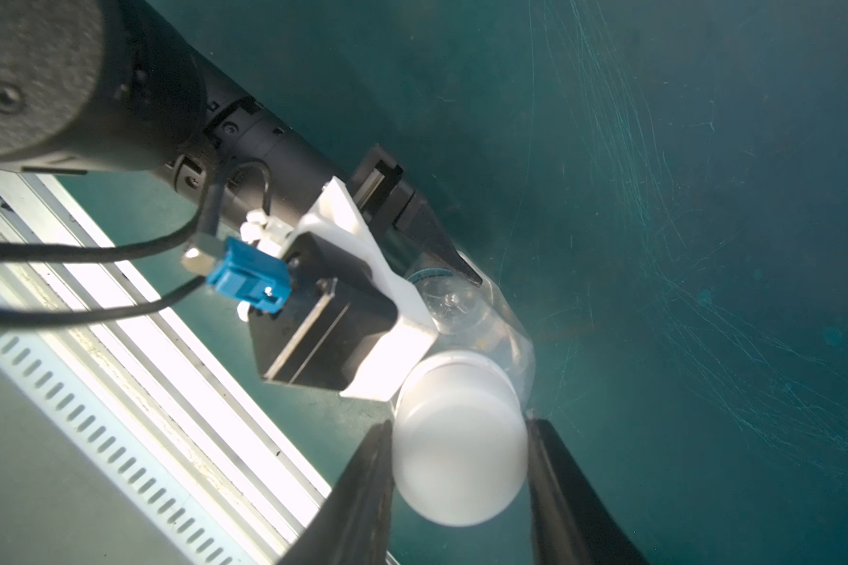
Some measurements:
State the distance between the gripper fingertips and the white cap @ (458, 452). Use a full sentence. The gap between the jaw tips and the white cap @ (458, 452) is about 11 millimetres.
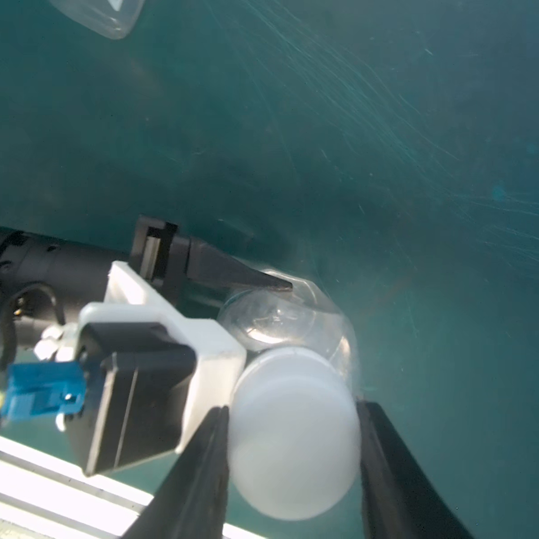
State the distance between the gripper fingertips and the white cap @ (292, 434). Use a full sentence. The gap between the jaw tips and the white cap @ (292, 434) is about 11 millimetres.
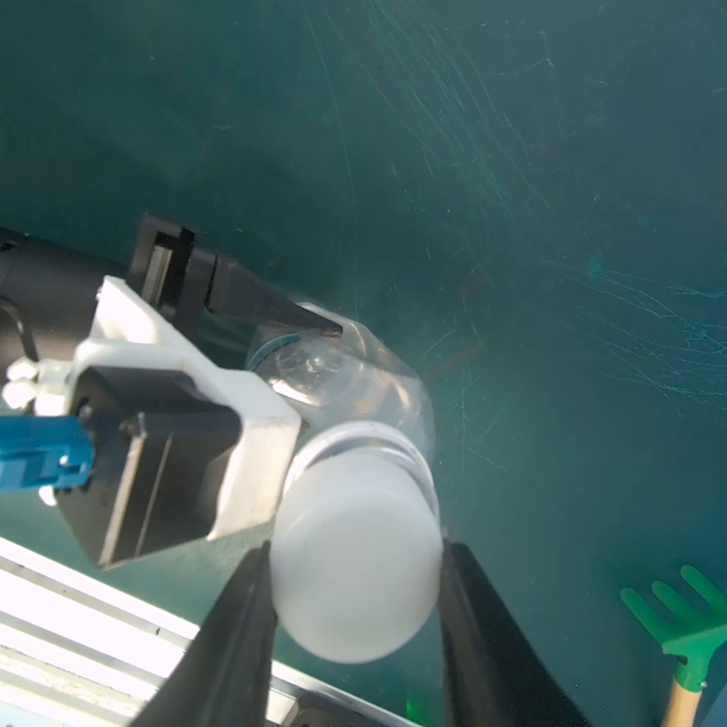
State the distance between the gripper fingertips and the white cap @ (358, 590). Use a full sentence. The gap between the jaw tips and the white cap @ (358, 590) is about 9 millimetres.
